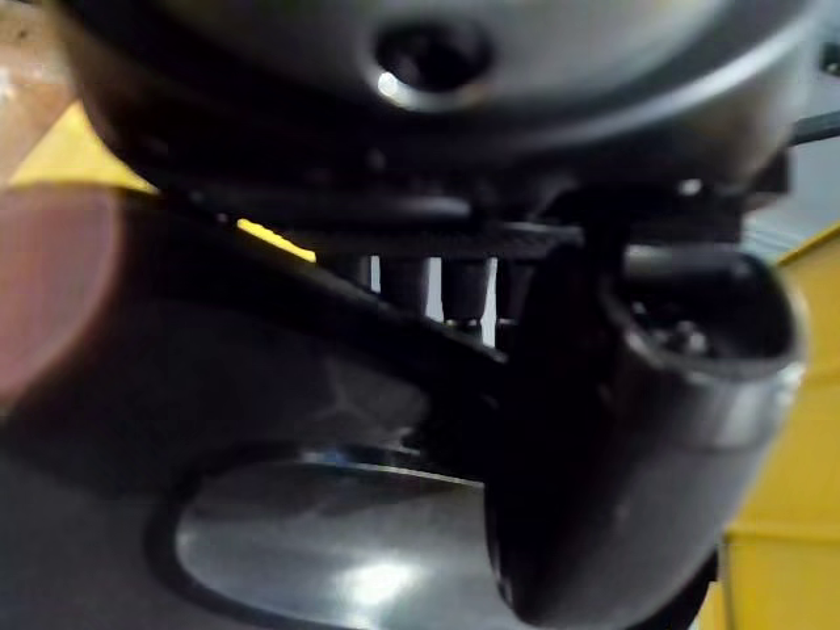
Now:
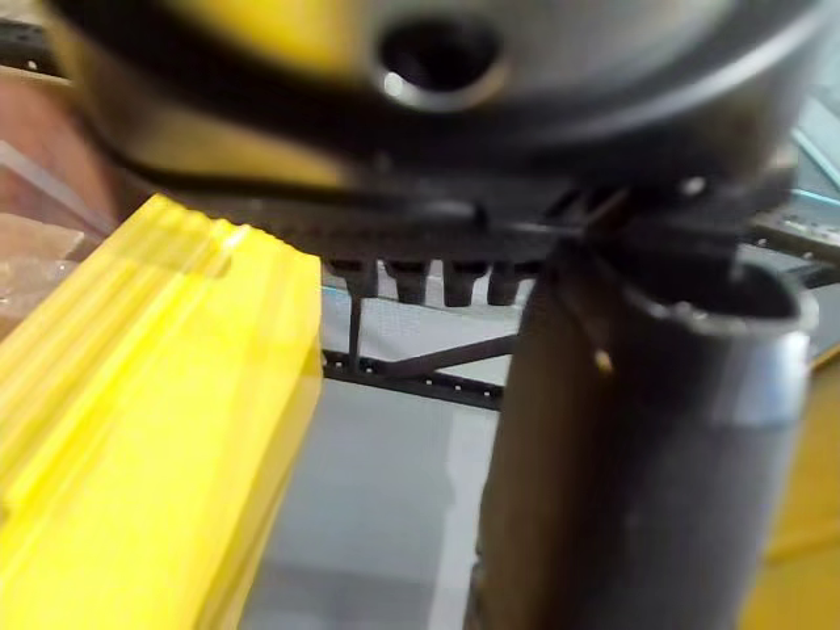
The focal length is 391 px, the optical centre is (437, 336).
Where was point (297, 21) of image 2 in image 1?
moved
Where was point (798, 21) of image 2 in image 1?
on the gripper
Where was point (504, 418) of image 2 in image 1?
on the gripper
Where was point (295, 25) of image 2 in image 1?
moved
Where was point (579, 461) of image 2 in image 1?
on the gripper
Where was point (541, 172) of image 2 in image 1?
on the gripper
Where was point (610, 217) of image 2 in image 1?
on the gripper
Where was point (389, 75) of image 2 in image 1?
moved
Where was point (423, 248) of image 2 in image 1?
on the gripper
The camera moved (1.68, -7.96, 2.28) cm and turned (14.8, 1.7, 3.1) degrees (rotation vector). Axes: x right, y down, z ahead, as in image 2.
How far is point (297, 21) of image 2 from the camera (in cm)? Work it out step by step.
In image 1: it moved, so can't triangulate
Estimated depth ≈ 3.9 cm
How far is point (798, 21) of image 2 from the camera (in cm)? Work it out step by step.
In image 1: it moves with the camera, so can't triangulate
Estimated depth ≈ 3.9 cm
